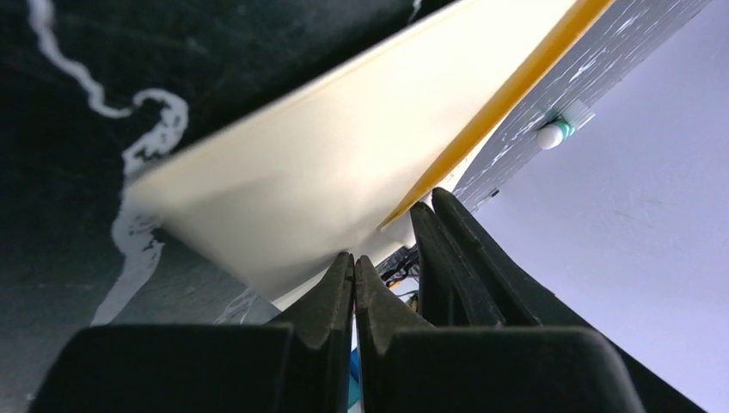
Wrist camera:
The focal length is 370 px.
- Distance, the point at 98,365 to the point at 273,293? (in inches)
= 3.5
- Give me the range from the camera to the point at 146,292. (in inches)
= 2.4
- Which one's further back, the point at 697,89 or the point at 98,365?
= point at 697,89
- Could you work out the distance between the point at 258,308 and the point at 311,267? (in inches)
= 1.0
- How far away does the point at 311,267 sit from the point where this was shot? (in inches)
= 4.8
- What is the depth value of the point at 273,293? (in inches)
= 4.6
